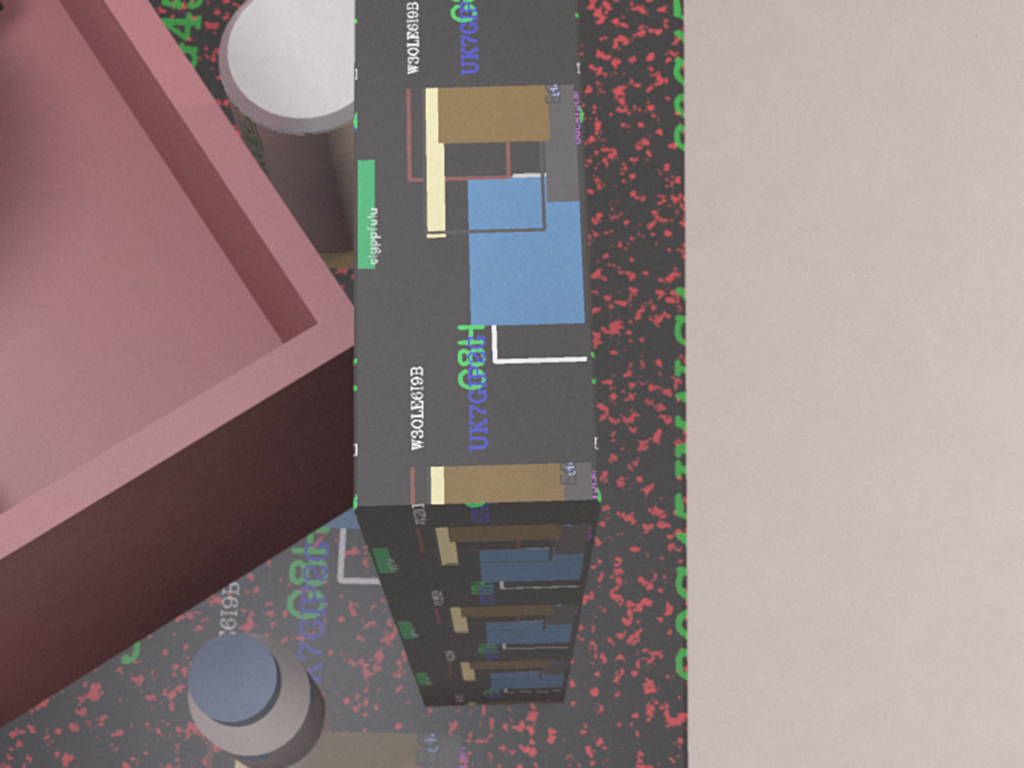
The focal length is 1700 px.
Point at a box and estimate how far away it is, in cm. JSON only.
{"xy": [474, 340], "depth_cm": 39.5}
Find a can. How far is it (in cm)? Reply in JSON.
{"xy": [298, 107], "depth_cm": 63.1}
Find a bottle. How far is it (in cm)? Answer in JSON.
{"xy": [257, 701], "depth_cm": 57.3}
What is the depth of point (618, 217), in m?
0.749
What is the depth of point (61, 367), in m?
0.724
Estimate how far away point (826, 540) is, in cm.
147.1
